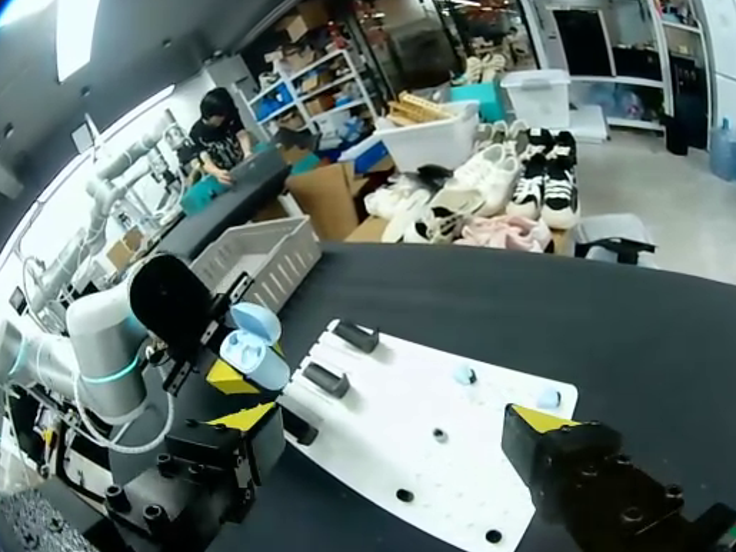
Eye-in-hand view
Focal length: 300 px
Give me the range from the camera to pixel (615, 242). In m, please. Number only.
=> 0.94
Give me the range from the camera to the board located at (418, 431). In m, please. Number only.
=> 0.24
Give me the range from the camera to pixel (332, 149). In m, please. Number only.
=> 3.37
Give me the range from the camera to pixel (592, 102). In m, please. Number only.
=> 1.85
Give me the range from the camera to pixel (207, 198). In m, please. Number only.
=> 1.81
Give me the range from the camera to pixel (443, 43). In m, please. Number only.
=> 3.37
